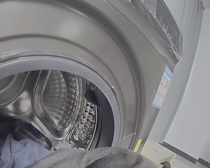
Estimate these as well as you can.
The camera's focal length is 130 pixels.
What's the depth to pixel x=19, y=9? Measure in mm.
I'd say 123mm.

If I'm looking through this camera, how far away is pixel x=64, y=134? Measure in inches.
20.8in from the camera.

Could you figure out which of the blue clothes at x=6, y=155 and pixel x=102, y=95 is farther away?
The blue clothes at x=6, y=155 is deeper.

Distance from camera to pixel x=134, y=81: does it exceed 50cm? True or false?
False.

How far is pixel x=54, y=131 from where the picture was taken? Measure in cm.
Roughly 48.7cm.

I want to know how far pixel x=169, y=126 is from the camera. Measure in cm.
Somewhere near 214.1cm.

